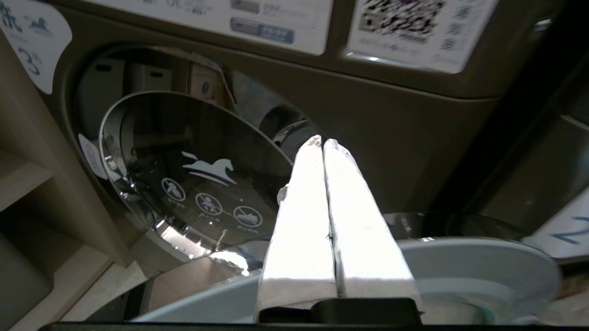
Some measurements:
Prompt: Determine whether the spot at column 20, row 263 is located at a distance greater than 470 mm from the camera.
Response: Yes.

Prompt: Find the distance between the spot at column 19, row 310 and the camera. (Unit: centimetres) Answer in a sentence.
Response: Along the camera's viewing axis, the spot at column 19, row 310 is 85.3 cm out.

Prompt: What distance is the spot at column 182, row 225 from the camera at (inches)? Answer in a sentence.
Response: The spot at column 182, row 225 appears at a camera distance of 25.0 in.

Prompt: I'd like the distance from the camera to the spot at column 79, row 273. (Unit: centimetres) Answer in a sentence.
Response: In camera coordinates, the spot at column 79, row 273 has a depth of 98.5 cm.

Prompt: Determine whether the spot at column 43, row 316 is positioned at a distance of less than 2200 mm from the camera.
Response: Yes.

